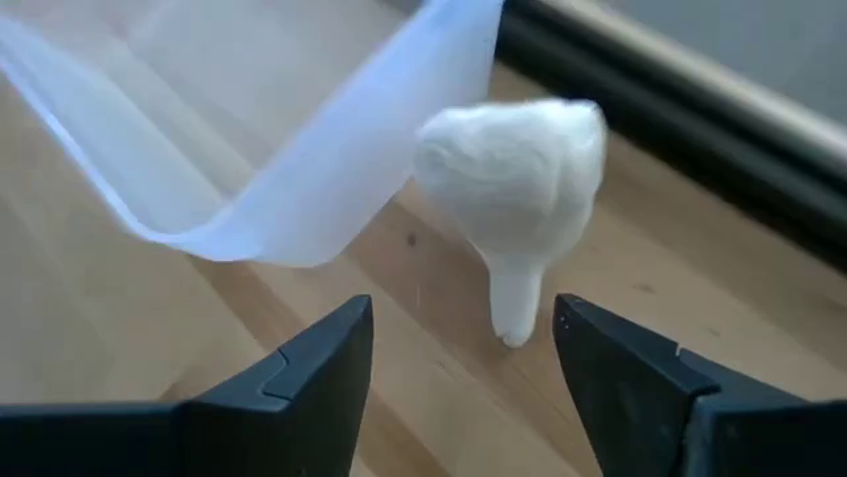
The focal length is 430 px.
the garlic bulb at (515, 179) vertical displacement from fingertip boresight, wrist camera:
Up: 33 mm
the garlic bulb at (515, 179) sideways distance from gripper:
Right: 10 mm
